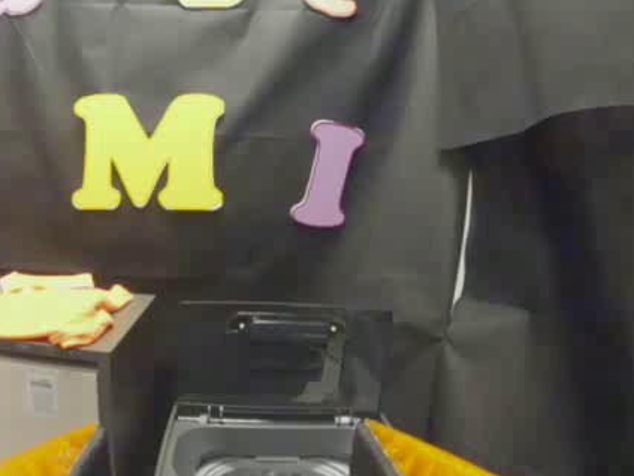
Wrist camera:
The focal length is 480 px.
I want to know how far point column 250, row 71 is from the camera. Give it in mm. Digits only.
1080
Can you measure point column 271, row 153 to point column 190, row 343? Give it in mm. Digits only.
580
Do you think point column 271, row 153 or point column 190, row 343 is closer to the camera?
point column 190, row 343
